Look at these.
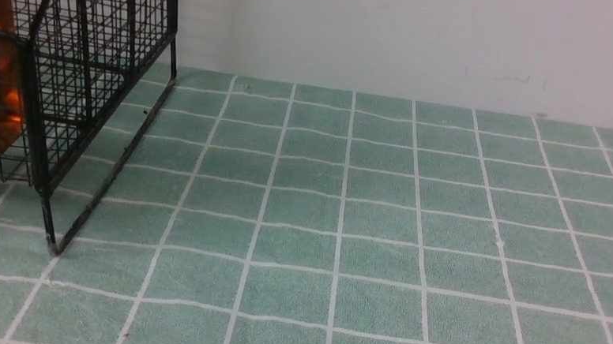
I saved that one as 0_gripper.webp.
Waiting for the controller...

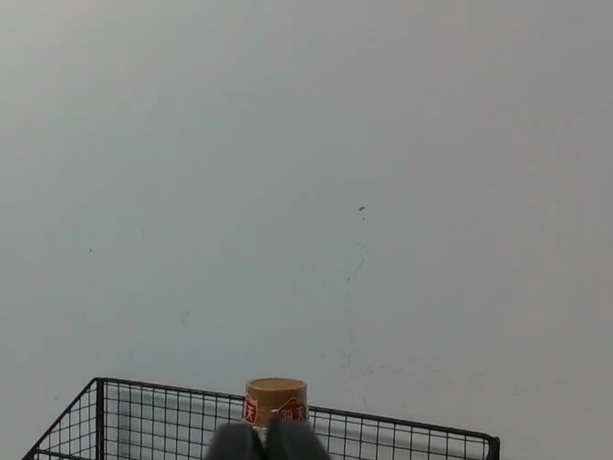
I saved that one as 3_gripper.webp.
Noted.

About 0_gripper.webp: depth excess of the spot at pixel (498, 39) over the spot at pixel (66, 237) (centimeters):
16.6
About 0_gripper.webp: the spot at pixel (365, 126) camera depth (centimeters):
56.1
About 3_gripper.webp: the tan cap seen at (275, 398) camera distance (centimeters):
42.9
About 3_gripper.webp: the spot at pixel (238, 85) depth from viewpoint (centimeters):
66.5
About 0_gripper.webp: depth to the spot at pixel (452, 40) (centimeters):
57.1
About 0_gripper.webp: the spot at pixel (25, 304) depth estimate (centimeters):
35.5
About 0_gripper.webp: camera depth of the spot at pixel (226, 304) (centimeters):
37.1
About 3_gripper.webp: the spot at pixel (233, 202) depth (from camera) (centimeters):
67.7
